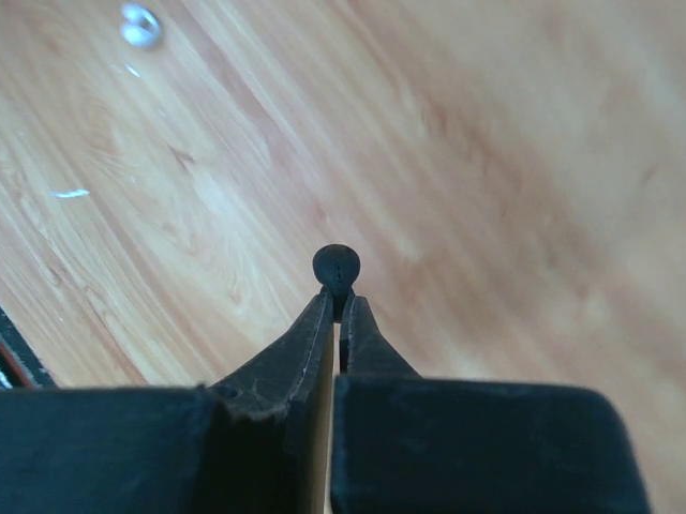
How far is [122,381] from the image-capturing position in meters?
0.37

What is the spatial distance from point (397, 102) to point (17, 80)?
0.29 meters

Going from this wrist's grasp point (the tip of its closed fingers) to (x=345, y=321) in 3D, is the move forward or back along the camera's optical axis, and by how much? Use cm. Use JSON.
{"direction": "back", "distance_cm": 3.2}

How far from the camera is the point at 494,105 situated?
29.8 centimetres

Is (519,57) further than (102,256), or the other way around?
(102,256)

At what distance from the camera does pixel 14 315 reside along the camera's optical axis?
0.38 meters

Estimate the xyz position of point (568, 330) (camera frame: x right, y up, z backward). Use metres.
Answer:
(0.151, -0.049, -0.304)

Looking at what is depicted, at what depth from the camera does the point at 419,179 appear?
0.31 m

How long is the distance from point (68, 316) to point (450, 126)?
328 mm

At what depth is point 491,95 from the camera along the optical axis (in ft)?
0.98

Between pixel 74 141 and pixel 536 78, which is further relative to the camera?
pixel 74 141

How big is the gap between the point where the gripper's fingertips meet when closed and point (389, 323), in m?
0.18

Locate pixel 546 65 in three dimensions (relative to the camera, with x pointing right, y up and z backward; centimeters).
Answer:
(13.1, 12.3, -29.0)

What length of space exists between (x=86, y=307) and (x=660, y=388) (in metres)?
0.42

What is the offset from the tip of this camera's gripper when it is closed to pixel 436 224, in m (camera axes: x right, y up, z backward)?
(0.067, 0.039, -0.163)

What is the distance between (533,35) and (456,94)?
60 millimetres

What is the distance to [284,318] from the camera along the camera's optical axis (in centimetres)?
33.8

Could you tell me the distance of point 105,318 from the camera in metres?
0.36

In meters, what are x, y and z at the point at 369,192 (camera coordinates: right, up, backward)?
(0.018, 0.045, -0.318)

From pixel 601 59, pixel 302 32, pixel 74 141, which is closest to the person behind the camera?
pixel 601 59

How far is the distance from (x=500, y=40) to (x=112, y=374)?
37.7 centimetres

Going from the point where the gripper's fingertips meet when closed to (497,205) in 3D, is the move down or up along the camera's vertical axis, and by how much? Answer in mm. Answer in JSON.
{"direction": "up", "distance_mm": 52}

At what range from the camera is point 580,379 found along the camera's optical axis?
1.003 feet

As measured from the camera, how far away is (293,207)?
0.33 m

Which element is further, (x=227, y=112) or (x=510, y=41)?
(x=227, y=112)

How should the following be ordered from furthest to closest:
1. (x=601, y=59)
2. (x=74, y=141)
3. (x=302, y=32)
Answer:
(x=74, y=141)
(x=302, y=32)
(x=601, y=59)

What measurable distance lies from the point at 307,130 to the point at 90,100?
171 mm
